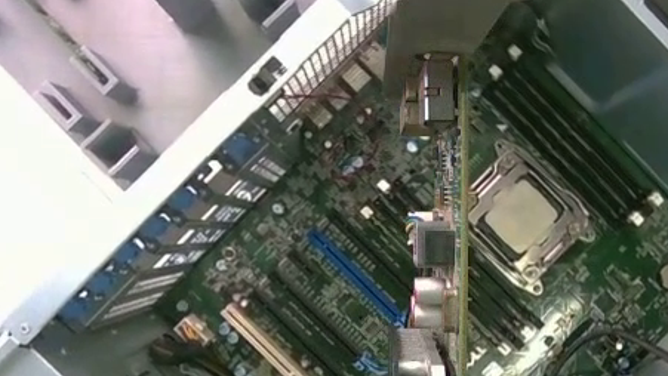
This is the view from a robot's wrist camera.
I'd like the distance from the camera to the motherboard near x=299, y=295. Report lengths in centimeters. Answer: 42.8 centimeters
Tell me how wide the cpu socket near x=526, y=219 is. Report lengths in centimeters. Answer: 8.3 centimeters
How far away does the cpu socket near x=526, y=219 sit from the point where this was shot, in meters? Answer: 0.427 meters
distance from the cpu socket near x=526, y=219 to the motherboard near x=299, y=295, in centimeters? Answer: 17.5 centimeters
